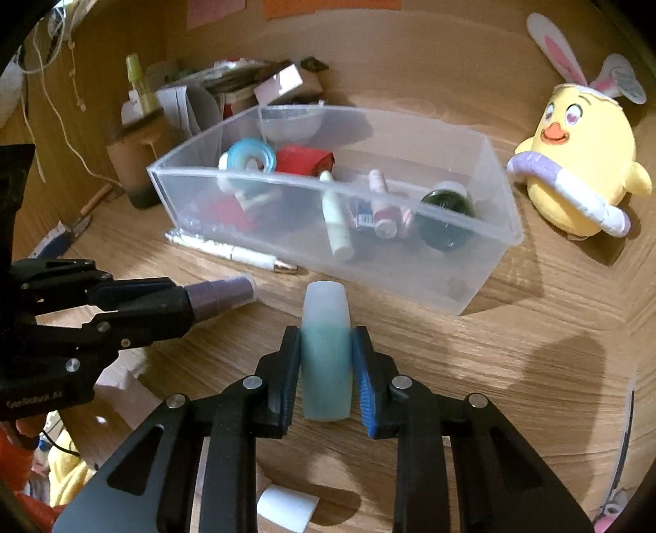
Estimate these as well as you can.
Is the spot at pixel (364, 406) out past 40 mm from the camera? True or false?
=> True.
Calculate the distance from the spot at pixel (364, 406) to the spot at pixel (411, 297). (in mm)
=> 91 mm
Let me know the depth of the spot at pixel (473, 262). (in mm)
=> About 110 mm from the camera.
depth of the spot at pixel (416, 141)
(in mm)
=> That's 212 mm.
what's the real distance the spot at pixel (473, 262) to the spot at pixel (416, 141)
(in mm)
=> Roughly 161 mm.
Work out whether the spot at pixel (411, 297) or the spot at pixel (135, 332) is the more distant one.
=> That's the spot at pixel (411, 297).
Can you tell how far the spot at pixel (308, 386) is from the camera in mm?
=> Roughly 107 mm from the viewpoint.
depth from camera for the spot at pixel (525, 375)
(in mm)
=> I'd estimate 111 mm.
